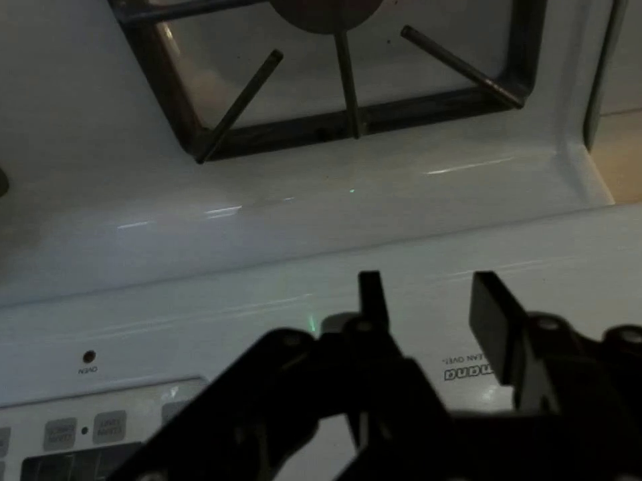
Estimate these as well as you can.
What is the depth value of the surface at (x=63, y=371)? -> Around 29.5cm.
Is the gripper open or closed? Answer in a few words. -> It is open.
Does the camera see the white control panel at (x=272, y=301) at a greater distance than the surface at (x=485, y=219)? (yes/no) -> No.
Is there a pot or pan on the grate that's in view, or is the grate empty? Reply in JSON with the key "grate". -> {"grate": "empty"}
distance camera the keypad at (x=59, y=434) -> Around 28.3cm.
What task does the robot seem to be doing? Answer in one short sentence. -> It seems to be moving its empty gripper over a stove, but the exact task isn't clear.
